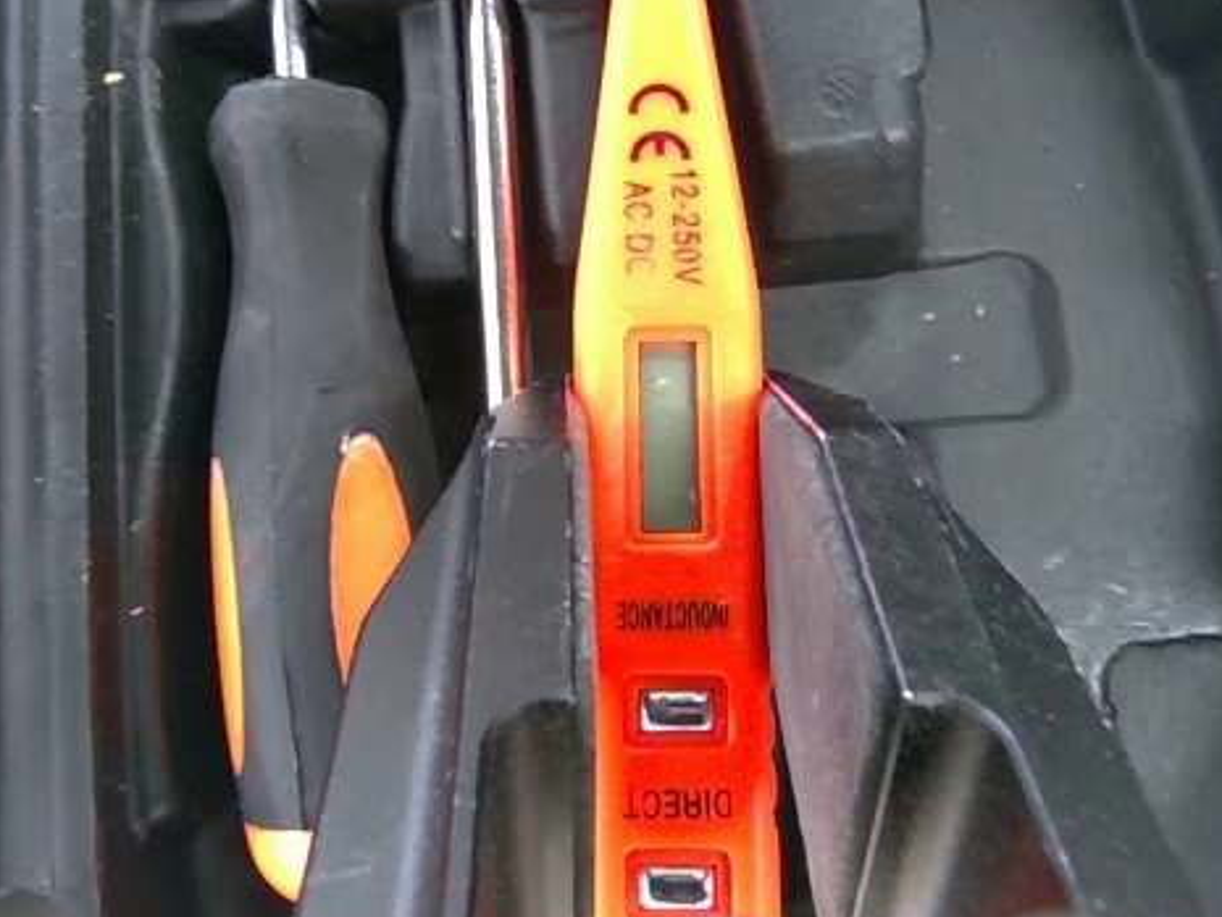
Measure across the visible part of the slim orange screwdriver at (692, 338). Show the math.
Physical span: about 1.7 cm
Endpoints: (577, 342), (761, 336)
Span in pixels = sqrt((761 - 577)^2 + (342 - 336)^2) = 184 px
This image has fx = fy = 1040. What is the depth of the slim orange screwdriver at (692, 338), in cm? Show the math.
Depth = focal length * physical span / span in pixels = 1040 * 1.7 / 184 = 9.6 cm
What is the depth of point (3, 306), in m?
0.101
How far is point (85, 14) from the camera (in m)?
0.106
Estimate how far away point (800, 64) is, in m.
0.104
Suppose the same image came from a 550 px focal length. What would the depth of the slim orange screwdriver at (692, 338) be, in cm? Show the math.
Depth = focal length * physical span / span in pixels = 550 * 1.7 / 184 = 5.1 cm
